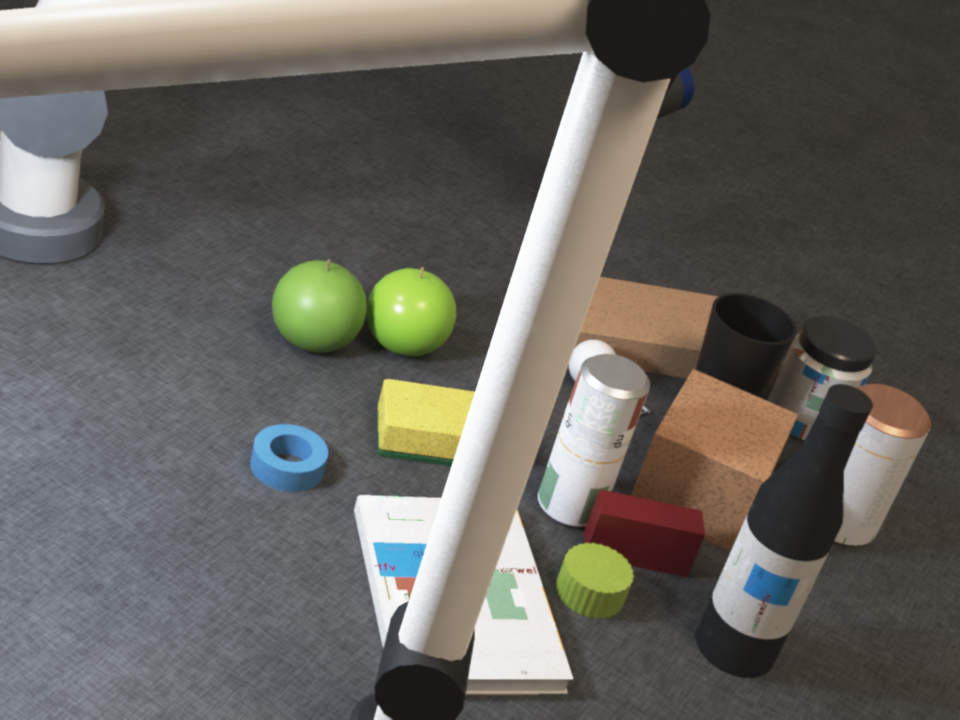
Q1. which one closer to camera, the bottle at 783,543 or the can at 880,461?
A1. The bottle

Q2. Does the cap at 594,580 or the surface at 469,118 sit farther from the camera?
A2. The surface at 469,118

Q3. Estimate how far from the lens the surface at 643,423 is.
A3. 132.1 centimeters

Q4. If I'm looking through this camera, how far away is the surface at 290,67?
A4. 69.2 centimeters

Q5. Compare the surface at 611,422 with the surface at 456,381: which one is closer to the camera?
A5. The surface at 611,422

